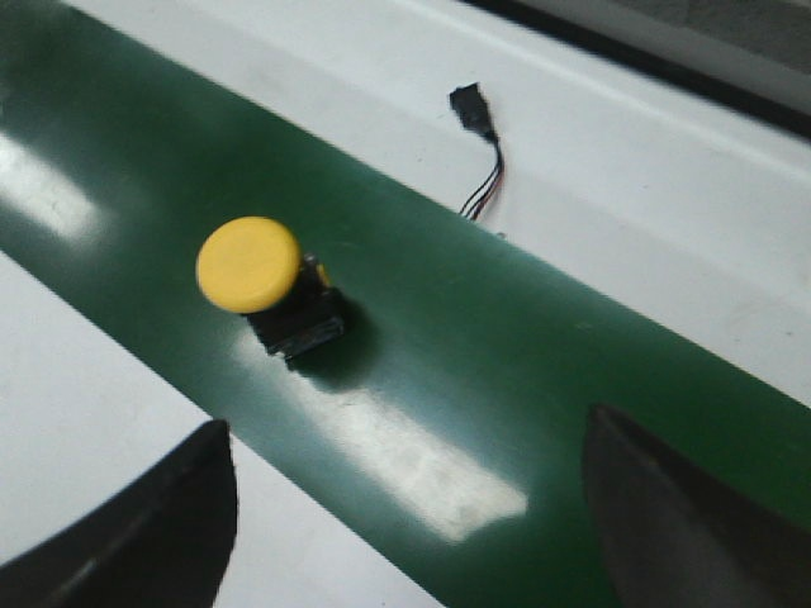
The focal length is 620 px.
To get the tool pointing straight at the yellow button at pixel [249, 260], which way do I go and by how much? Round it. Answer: 5 centimeters left; 1 centimeter up
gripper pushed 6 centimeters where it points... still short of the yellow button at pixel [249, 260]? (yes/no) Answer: yes
